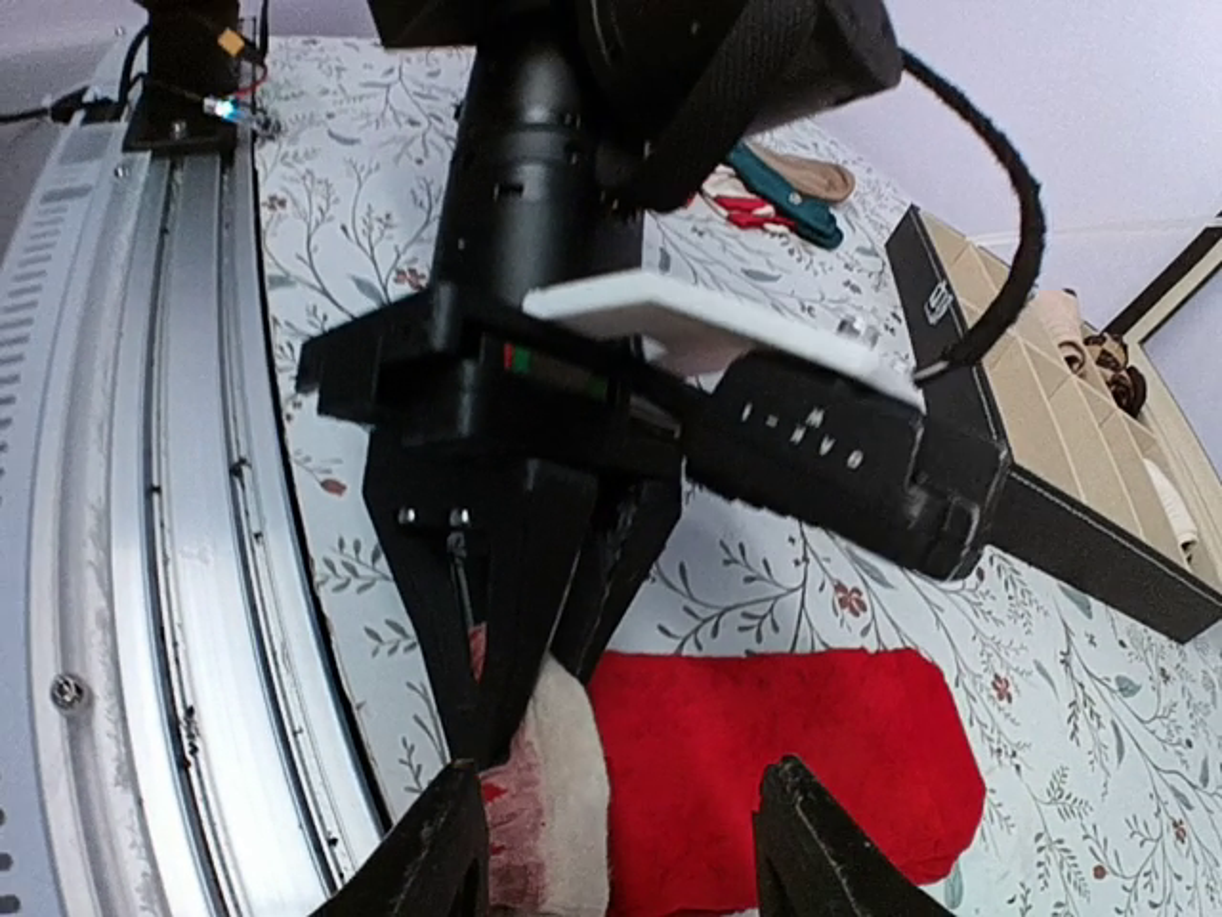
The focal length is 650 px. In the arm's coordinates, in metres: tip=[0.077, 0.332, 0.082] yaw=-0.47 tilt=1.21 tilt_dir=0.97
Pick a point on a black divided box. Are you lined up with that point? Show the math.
Black divided box: at (1045, 526)
Where the gripper would land if lowered vertically: (562, 826)
Offset right in the picture ≈ 0.247 m
Offset up in the picture ≈ 0.134 m
Picture right, in the arm's axes = (cos(yaw), sin(yaw)) = (cos(-0.47), sin(-0.47)) = (0.892, -0.453)
Picture up, in the arm's axes = (-sin(yaw), cos(yaw)) = (0.453, 0.892)
Move = offset right × picture right + offset up × picture up = 0.247 × (0.892, -0.453) + 0.134 × (0.453, 0.892) = (0.281, 0.008) m
Goal = tip + move = (0.077, 0.332) + (0.281, 0.008) = (0.358, 0.340) m
Distance to move = √(0.281² + 0.008²) = 0.281 m
Lined up (within 0.02 m)? 0.281 ≥ 0.02, so no
